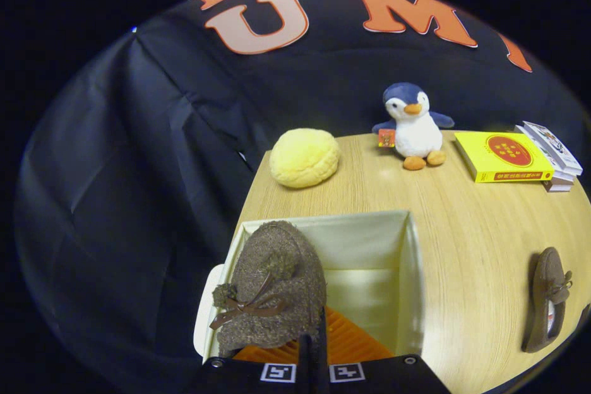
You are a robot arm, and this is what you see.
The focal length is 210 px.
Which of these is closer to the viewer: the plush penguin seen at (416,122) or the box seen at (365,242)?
the box
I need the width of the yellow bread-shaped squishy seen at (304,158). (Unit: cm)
approx. 14.8cm
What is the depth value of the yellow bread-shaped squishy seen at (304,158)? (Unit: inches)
approx. 15.7in
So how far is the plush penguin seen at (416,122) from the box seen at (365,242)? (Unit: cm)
approx. 33.4cm
